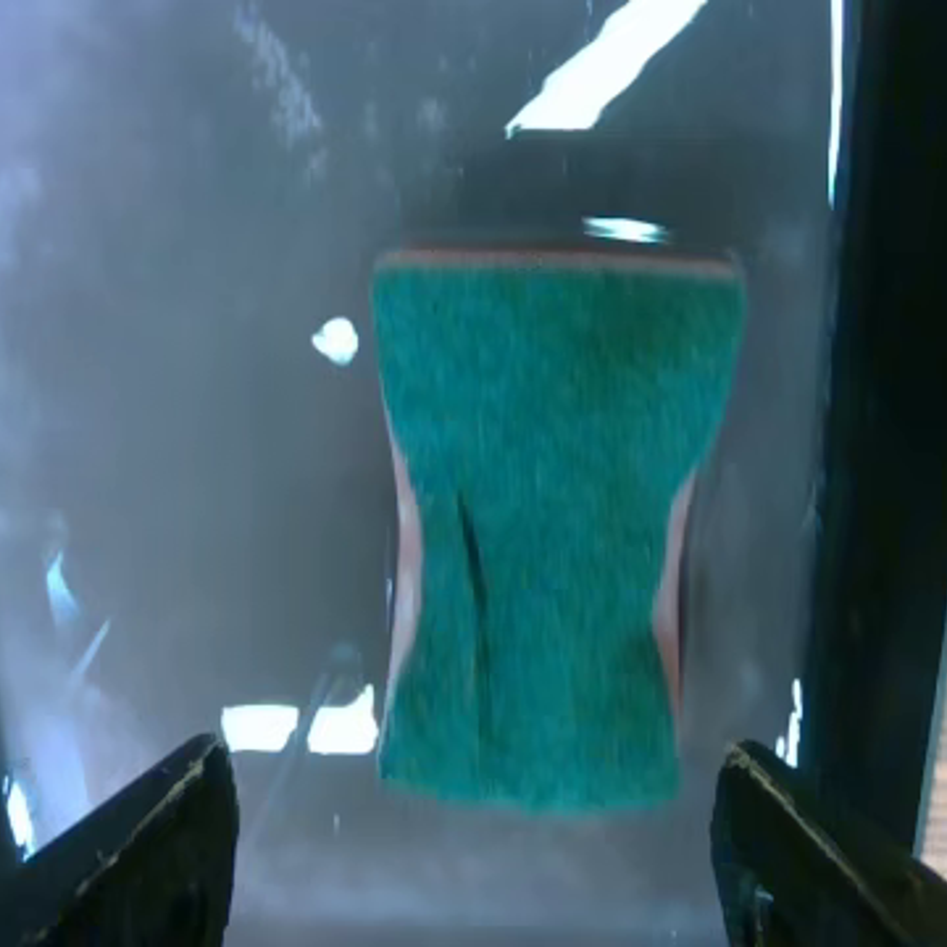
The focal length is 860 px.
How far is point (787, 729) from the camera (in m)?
0.172
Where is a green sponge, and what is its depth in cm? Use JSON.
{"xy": [558, 353], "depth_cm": 12.3}
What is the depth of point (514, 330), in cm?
12.3
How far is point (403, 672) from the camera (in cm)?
14.3
